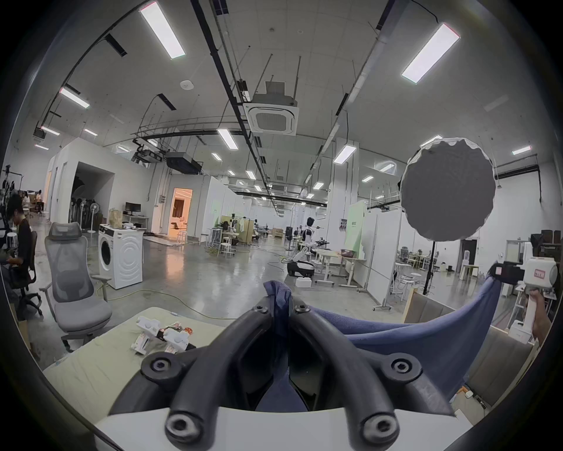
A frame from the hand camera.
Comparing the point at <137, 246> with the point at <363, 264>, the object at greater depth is the point at <363, 264>.
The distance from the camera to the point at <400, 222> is 236 cm.
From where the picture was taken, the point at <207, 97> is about 413 cm away.
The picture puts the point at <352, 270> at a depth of 384 cm.
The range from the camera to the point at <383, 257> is 276 cm.
